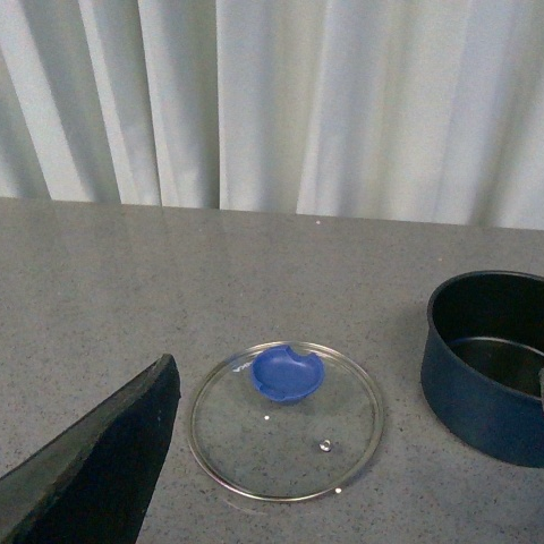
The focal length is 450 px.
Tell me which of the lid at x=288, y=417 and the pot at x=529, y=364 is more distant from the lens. the pot
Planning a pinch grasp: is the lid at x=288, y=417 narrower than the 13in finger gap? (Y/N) Y
